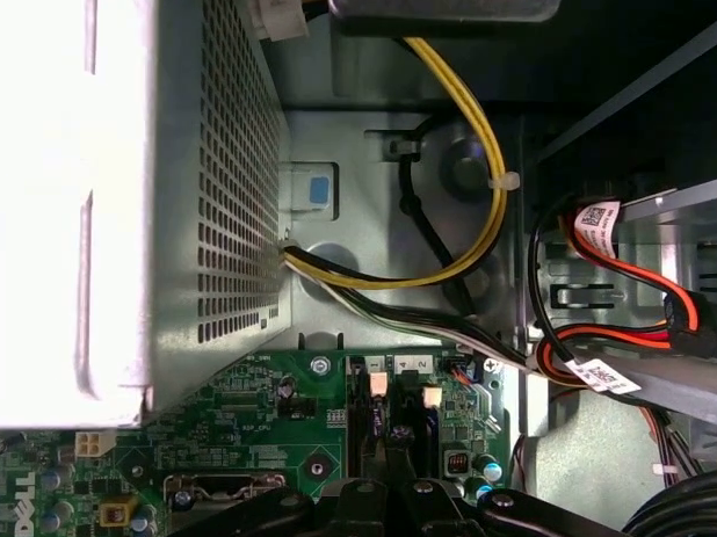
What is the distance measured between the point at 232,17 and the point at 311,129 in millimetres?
114

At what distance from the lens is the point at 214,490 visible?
188 mm

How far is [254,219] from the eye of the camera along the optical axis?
0.125m

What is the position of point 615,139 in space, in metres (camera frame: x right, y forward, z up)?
(0.082, 0.147, 0.041)

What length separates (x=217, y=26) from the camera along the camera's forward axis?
8.6 cm

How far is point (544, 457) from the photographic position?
0.211 metres

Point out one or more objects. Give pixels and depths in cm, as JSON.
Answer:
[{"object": "gray power supply", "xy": [128, 200], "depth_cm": 5.5}]

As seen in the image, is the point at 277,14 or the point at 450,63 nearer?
the point at 277,14

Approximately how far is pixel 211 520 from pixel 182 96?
7.9 cm

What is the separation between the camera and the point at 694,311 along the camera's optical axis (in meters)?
0.125

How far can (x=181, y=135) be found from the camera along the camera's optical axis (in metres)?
0.067

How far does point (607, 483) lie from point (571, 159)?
0.151m

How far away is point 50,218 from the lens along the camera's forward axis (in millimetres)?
54

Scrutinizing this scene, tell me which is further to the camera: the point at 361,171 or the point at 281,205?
the point at 361,171

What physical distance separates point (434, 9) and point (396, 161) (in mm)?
152

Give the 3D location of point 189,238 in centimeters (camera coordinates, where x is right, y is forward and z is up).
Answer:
(-2.6, 7.0, 0.5)

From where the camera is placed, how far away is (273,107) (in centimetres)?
15.4

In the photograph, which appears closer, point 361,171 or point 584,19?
point 584,19
